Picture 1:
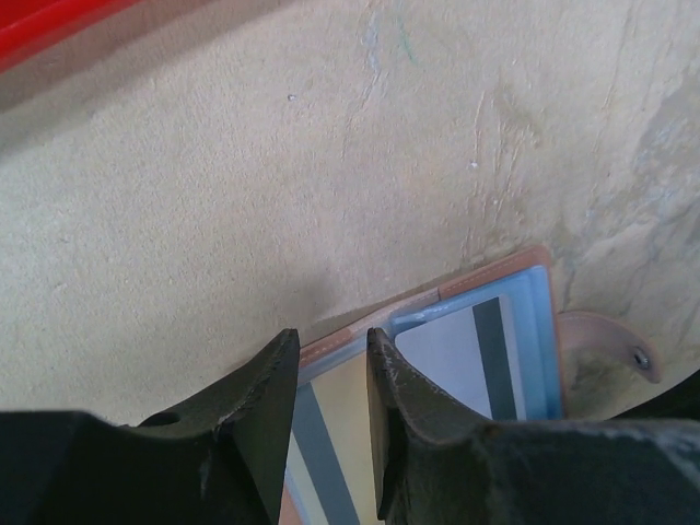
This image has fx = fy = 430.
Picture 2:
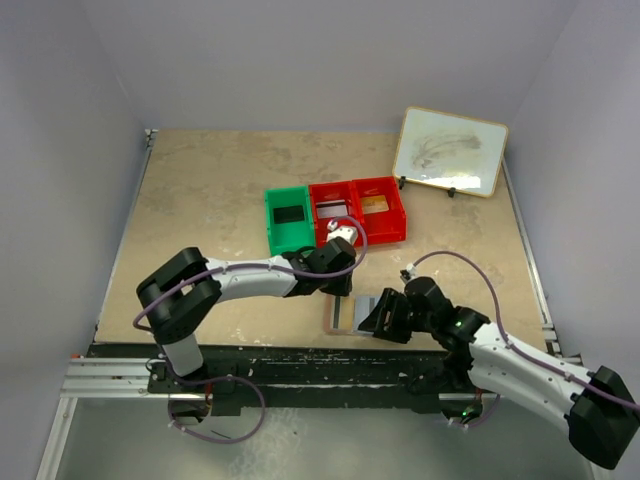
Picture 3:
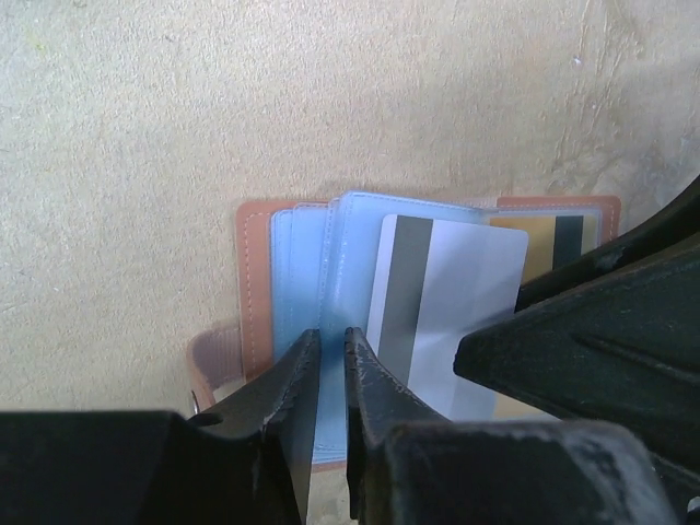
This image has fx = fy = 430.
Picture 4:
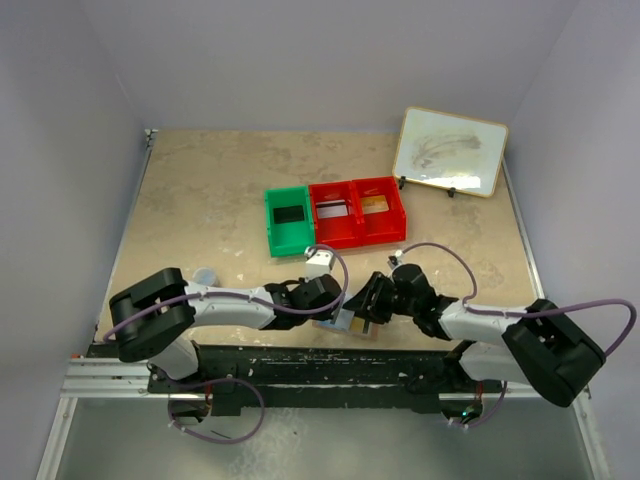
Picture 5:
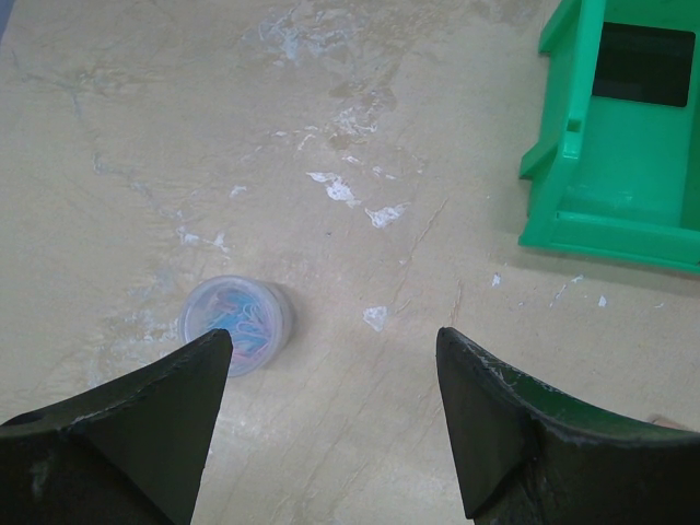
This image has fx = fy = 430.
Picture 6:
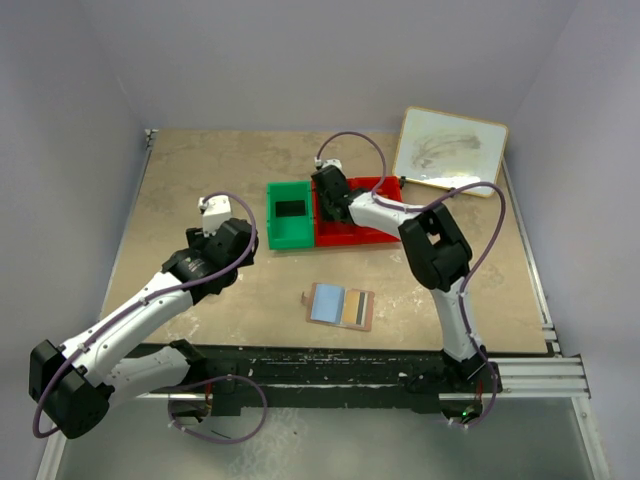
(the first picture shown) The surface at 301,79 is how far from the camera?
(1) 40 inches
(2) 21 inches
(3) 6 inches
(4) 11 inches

3

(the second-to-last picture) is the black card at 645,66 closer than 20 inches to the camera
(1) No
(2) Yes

2

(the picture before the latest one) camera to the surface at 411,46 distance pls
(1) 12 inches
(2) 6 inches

1

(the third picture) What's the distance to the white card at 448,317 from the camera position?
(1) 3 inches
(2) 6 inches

2

